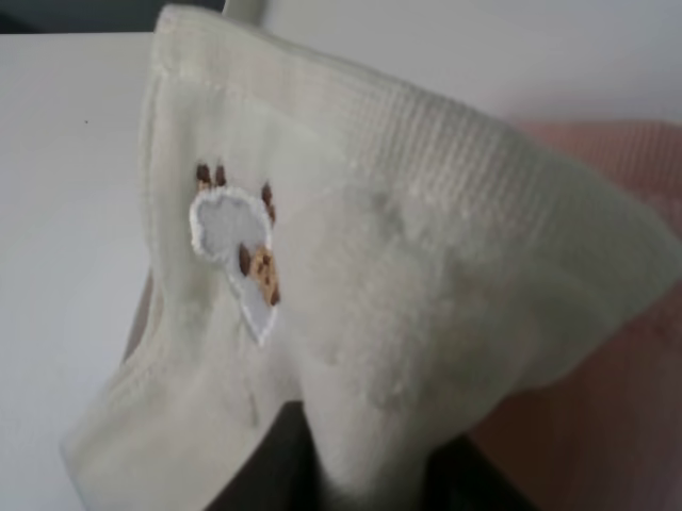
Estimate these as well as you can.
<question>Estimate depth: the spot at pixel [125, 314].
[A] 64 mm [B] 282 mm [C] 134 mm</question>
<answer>B</answer>
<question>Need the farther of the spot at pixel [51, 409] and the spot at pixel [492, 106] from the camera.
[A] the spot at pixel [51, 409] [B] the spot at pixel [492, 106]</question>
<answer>A</answer>
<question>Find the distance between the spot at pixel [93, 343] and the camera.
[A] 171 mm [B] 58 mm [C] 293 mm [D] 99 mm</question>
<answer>C</answer>
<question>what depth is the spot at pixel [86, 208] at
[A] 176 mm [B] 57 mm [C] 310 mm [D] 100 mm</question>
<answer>C</answer>
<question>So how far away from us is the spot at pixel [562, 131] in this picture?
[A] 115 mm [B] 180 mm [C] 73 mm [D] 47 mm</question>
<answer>B</answer>
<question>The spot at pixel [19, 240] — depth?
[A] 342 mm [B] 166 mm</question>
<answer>A</answer>
